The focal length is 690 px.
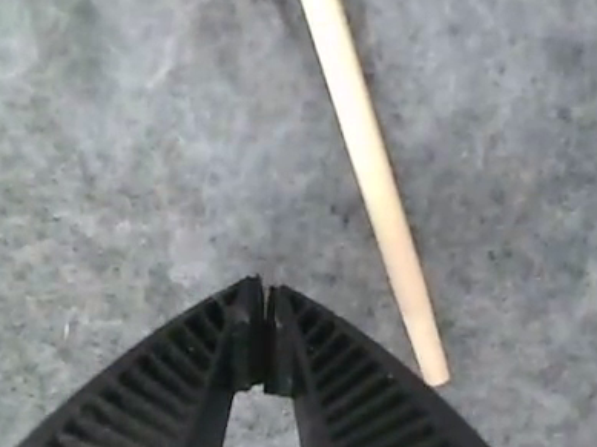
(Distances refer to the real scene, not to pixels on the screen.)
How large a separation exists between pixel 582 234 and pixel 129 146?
7.9 centimetres

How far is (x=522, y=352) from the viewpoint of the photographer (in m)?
0.128

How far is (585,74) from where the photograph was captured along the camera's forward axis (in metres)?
0.111

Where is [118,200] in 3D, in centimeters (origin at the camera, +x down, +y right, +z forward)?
(-0.4, -3.1, 11.9)

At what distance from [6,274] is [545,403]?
3.98 inches

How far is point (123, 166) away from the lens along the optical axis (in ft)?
0.383

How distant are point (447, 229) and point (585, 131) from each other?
0.028m

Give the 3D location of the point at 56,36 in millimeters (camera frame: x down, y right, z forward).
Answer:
(-30, -38, 110)

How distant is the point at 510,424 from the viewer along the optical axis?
0.436 feet

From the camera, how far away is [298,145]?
0.115 metres

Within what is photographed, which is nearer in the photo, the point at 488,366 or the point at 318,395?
the point at 318,395

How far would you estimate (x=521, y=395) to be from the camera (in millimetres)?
131

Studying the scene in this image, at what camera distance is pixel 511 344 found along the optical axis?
12.7 centimetres

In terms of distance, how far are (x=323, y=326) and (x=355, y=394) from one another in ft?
0.056

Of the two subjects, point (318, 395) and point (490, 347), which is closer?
point (318, 395)

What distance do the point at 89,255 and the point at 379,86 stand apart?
58 mm

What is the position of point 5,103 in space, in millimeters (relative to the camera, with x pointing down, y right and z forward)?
(-20, -48, 114)

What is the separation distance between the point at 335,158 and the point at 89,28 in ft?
0.146

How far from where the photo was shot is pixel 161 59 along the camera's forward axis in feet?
0.363

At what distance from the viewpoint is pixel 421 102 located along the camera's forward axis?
11.3 cm

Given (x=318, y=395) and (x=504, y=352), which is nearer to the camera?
(x=318, y=395)
